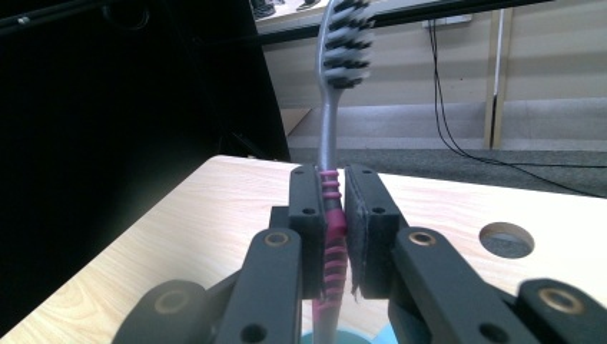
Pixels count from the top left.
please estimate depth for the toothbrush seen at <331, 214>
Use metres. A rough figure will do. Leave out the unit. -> 0.09
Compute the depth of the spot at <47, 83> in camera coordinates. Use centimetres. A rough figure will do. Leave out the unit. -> 82
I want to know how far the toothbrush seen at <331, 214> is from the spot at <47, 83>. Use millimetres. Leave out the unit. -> 1031
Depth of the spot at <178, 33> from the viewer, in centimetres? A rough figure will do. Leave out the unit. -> 110
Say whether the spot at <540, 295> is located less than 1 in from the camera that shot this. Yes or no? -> no
